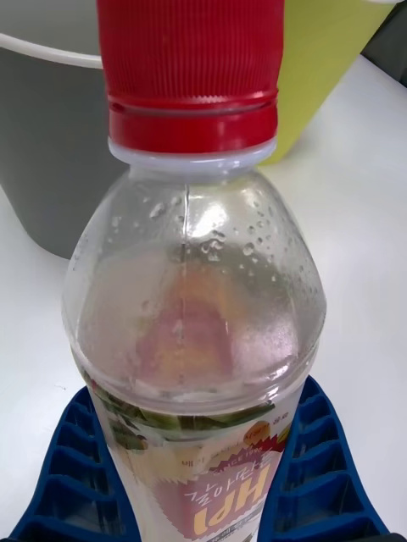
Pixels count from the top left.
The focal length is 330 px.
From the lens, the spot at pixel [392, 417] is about 14 inches away.
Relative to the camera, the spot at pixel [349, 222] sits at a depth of 19 inches.
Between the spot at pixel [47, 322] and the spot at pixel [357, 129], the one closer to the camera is the spot at pixel [47, 322].
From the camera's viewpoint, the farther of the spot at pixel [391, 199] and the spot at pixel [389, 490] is the spot at pixel [391, 199].
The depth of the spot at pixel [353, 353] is 15 inches.
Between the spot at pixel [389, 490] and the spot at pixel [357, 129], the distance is 22 inches.
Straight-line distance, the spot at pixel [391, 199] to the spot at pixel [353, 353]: 12 inches.
